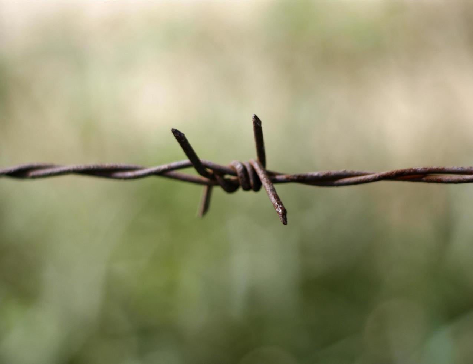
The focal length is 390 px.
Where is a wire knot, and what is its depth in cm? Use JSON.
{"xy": [236, 168], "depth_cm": 10.1}
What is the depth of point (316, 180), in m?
0.103
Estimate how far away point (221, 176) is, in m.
0.106
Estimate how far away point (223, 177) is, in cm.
10.7
